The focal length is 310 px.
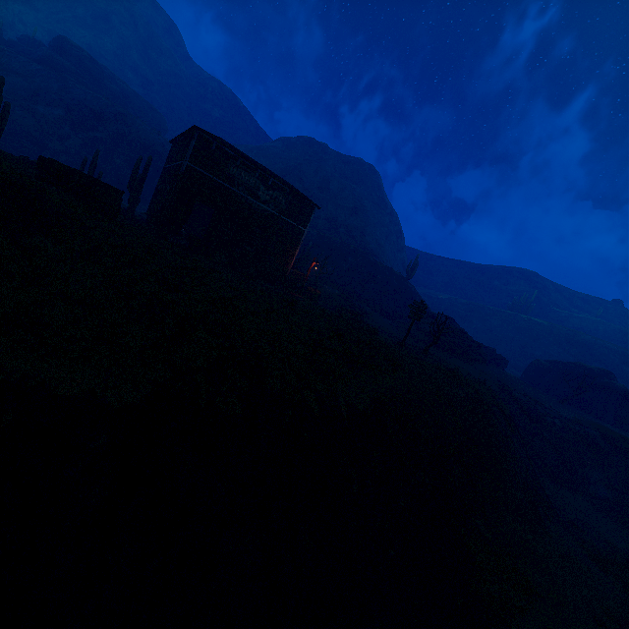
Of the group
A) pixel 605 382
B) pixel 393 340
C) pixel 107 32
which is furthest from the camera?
pixel 107 32

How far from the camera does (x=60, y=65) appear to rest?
42.7 metres

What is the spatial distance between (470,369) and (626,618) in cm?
1838

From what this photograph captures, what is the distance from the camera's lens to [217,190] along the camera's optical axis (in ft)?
69.4

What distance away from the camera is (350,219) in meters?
54.0

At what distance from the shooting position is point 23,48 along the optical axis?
4419 centimetres

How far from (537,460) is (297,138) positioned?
230 ft

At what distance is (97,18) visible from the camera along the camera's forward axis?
71.4 meters

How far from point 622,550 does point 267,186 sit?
101ft

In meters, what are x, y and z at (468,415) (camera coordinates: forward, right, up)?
(16.58, 8.11, -5.31)

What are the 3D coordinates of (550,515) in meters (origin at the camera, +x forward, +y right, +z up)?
(16.19, 12.17, -10.34)

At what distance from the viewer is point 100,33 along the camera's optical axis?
232 feet

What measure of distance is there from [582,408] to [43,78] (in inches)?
2942

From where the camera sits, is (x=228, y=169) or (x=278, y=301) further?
(x=228, y=169)

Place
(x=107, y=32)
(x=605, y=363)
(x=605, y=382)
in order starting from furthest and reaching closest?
(x=107, y=32), (x=605, y=363), (x=605, y=382)

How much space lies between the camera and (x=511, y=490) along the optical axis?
1514 cm

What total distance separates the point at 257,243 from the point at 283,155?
45437mm

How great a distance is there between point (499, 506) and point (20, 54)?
2778 inches

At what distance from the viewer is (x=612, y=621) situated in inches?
435

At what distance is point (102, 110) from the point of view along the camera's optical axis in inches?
1638

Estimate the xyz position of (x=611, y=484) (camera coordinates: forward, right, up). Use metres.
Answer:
(22.98, 21.73, -12.39)

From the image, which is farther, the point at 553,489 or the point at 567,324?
the point at 567,324

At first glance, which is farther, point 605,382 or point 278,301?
point 605,382
